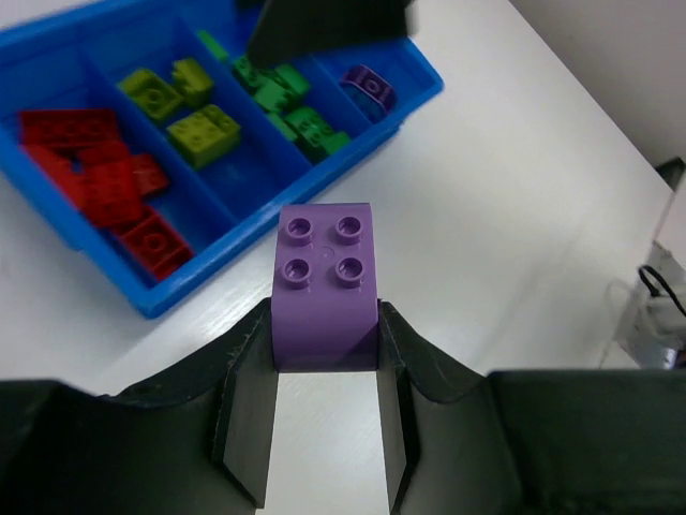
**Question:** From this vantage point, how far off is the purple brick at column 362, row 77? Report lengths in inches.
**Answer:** It's 16.7 inches away.

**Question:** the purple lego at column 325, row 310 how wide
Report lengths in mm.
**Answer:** I'd estimate 32 millimeters.

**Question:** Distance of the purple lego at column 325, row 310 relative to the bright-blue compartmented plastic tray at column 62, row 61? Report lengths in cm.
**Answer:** I'd say 30.7 centimeters.

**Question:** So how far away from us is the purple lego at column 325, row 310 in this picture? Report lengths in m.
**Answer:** The depth is 0.129 meters.

